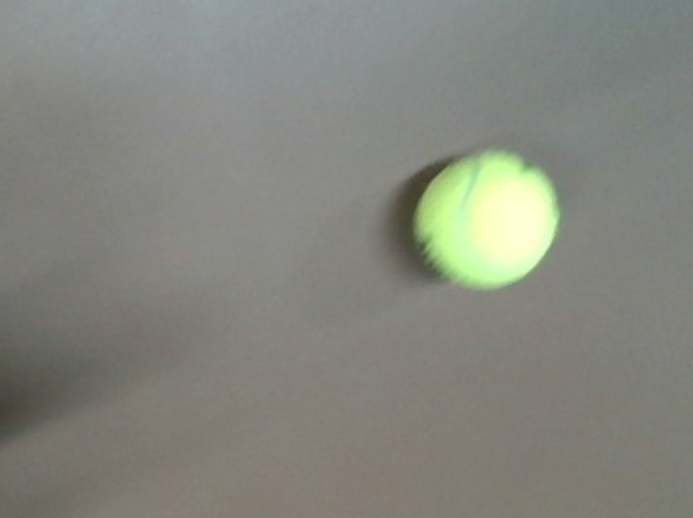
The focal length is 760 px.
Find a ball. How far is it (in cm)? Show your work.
Position in the image: (485, 218)
Endpoints: (443, 275), (530, 163)
Size in pixels = sqrt((530 - 443)^2 + (275 - 163)^2) = 142 px
Physical size: about 6.9 cm
Distance from the camera = focal length * physical size / size in pixels = 760 * 6.9 / 142 = 36.9 cm
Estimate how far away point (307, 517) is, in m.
0.484
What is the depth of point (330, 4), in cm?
36.7
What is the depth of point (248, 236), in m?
0.404
